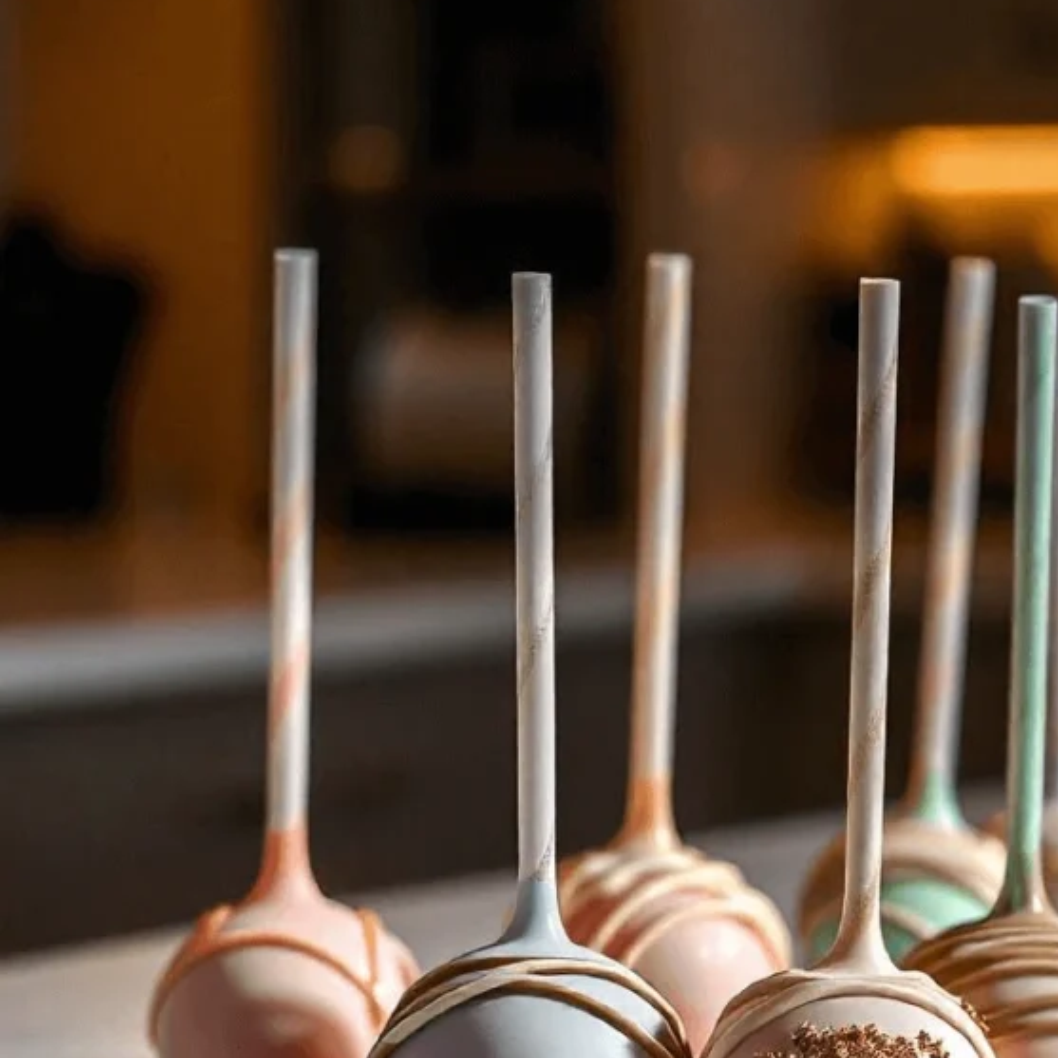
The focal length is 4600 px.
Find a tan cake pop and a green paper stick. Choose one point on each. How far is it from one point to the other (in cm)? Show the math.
Tan cake pop: at (850, 1026), depth ≈ 63.3 cm
Green paper stick: at (1030, 597), depth ≈ 68.2 cm
Gap in the image plane ≈ 6.7 cm
Depth gap = 68.2 - 63.3 = 4.9 cm
Total distance = √(gap in the image plane² + depth gap²) = √(6.7² + 4.9²) = 8.3 cm
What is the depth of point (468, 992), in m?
0.641
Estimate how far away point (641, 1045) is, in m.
0.641
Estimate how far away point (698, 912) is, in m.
0.737
